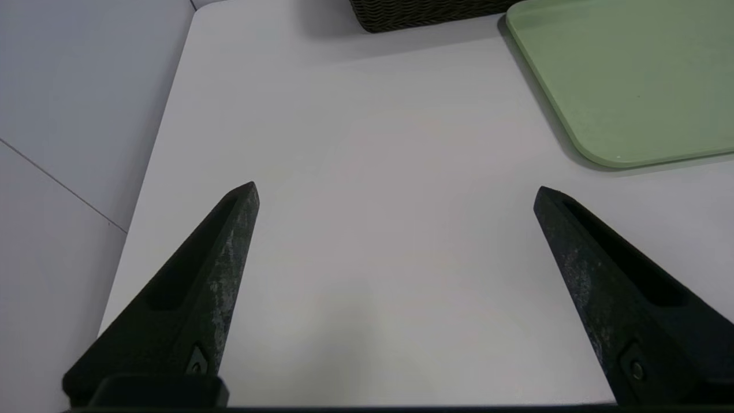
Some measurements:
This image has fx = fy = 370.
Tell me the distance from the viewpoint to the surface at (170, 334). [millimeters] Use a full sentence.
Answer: From the lens, the surface at (170, 334) is about 68 mm away.
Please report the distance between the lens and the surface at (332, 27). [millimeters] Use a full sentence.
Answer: The distance between the lens and the surface at (332, 27) is 500 mm.
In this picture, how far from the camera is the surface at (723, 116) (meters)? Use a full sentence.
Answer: From the viewpoint of this photo, the surface at (723, 116) is 0.335 m away.
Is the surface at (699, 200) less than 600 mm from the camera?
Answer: Yes
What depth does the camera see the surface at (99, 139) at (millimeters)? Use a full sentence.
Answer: The camera sees the surface at (99, 139) at a depth of 352 mm.
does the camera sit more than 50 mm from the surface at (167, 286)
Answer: Yes
